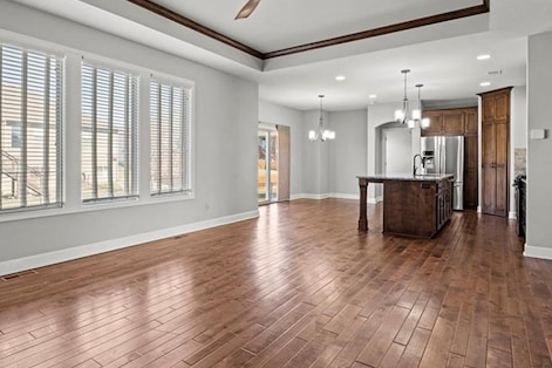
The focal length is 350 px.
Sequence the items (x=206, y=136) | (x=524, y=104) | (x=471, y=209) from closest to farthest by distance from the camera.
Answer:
(x=206, y=136), (x=524, y=104), (x=471, y=209)

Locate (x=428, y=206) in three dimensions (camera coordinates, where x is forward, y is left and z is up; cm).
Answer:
(558, -235, -33)

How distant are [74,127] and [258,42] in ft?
10.2

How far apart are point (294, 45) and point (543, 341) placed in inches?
194

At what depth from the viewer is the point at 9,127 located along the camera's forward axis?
3.58 m

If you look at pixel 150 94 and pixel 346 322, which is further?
pixel 150 94

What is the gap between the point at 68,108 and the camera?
4.08 meters

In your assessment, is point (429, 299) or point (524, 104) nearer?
point (429, 299)

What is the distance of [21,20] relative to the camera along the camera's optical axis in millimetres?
3564

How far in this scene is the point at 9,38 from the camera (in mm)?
3485

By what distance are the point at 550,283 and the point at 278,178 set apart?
744cm

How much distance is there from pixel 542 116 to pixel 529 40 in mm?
1009

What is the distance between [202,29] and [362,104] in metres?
6.52

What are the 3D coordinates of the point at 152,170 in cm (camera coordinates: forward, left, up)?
(523, 188, 22)

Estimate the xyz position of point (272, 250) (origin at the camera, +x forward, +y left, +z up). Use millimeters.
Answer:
(4794, 59, -876)

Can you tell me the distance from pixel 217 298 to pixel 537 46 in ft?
16.1

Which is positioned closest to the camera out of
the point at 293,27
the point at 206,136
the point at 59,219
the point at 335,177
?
the point at 59,219

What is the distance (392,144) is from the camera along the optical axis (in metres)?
10.5

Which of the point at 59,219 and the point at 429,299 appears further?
the point at 59,219

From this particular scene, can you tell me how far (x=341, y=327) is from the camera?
264 centimetres

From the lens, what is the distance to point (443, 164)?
9080 millimetres

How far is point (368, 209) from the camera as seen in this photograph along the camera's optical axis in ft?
29.5

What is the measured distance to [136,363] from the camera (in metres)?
2.13
